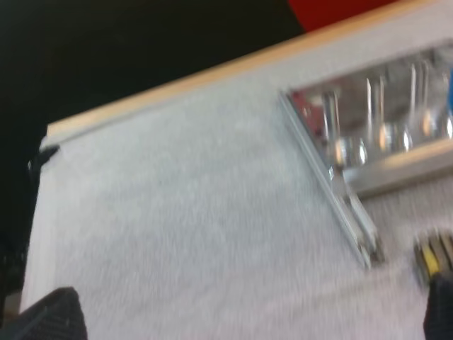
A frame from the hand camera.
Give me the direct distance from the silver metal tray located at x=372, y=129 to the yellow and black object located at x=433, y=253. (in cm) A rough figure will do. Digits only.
16

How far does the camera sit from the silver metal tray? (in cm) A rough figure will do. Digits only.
49

